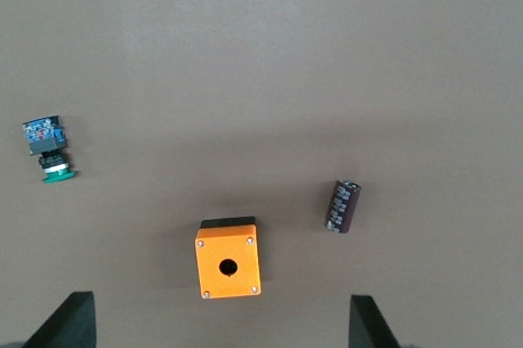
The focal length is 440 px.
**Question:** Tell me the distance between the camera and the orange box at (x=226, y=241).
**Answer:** Around 51.4 centimetres

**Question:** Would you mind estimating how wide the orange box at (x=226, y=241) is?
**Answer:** Around 7.1 centimetres

